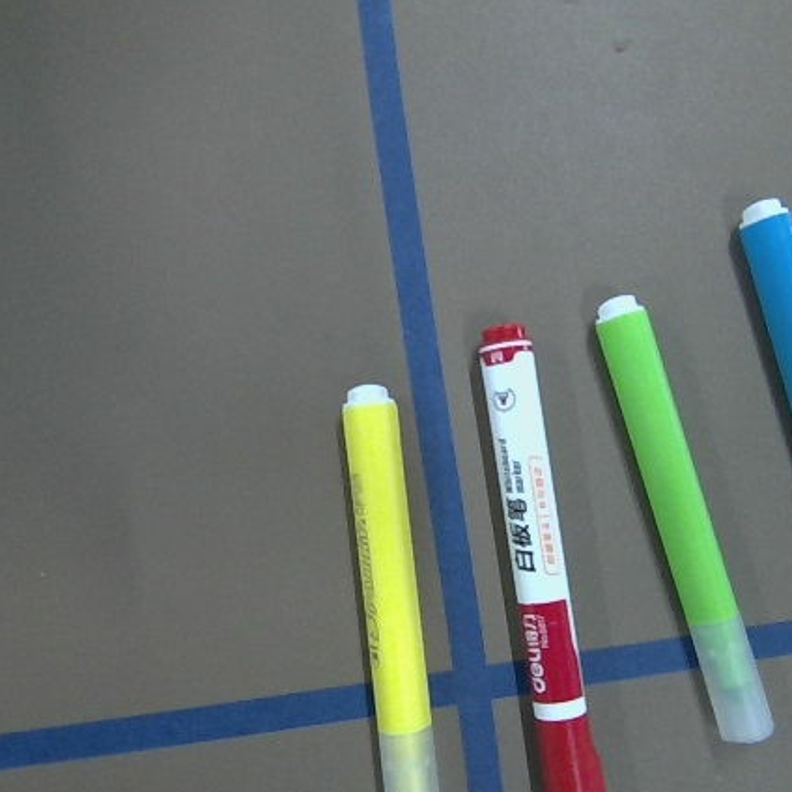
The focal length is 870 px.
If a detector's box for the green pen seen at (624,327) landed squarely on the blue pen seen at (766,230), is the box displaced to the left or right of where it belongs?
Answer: Right.
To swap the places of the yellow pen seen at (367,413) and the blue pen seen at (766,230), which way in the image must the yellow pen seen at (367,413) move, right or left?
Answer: Right.
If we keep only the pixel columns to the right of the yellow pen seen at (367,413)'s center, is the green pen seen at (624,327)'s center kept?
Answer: Yes.
